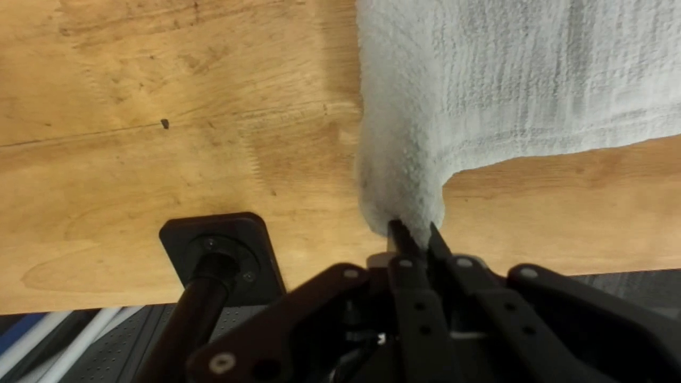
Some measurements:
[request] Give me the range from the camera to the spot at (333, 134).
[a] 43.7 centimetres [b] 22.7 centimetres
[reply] b
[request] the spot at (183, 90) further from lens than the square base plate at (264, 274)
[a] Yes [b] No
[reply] b
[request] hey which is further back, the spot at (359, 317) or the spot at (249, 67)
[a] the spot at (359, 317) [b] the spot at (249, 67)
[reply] b
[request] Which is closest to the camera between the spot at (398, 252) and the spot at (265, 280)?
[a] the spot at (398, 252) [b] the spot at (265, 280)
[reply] a
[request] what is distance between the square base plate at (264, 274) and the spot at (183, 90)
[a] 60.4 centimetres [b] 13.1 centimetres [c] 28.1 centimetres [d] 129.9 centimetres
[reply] b
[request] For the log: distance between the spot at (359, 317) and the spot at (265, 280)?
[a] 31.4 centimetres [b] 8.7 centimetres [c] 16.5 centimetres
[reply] c
